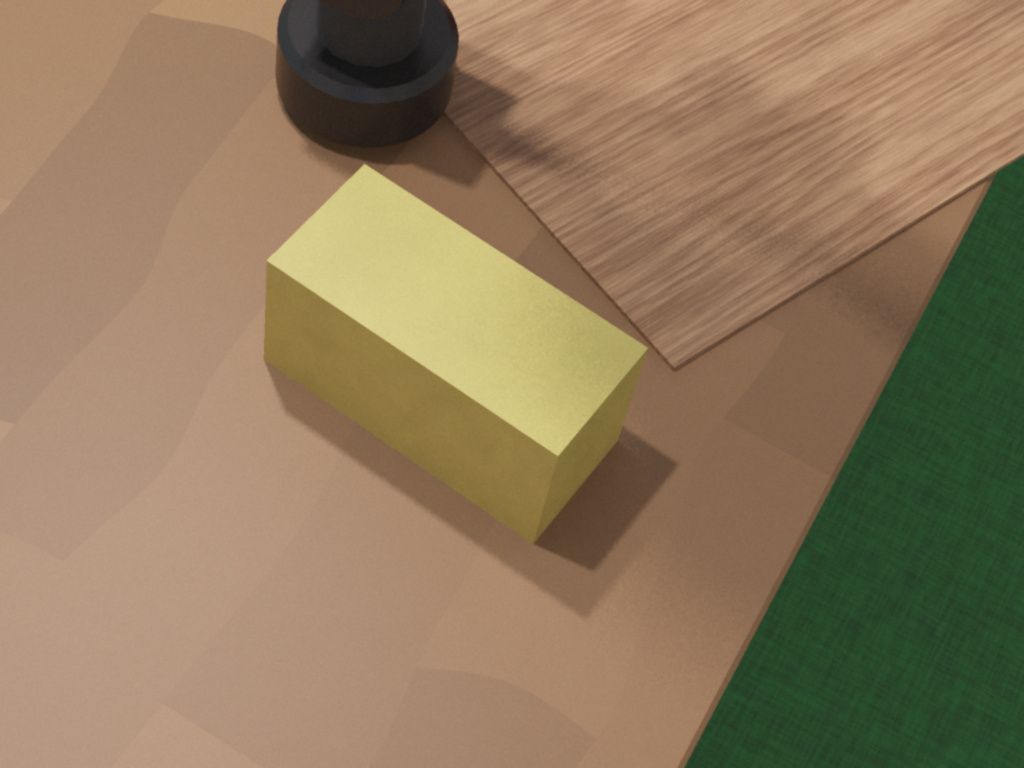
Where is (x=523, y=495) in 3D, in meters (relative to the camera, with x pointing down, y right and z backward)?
(0.039, 0.004, -0.696)

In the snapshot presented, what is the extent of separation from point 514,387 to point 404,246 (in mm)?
67

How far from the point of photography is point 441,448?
0.708 meters

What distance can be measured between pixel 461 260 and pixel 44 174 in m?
0.183

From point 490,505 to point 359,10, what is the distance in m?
0.187

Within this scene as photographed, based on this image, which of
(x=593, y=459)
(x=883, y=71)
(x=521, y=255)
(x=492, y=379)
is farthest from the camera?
(x=883, y=71)

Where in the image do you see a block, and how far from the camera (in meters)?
[448, 351], 0.680 meters

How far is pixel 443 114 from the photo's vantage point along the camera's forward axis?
815mm

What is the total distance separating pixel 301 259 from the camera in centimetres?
69.3

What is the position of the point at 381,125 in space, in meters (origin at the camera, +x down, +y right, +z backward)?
(-0.101, -0.051, -0.783)

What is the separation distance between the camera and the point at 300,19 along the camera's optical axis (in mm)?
784

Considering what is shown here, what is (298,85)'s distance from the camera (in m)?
0.779

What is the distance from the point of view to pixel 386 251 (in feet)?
2.293

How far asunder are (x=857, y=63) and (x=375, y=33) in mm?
220

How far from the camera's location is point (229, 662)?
67.8 centimetres

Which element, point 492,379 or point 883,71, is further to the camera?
point 883,71

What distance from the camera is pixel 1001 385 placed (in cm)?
155.7

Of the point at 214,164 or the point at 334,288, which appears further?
the point at 214,164
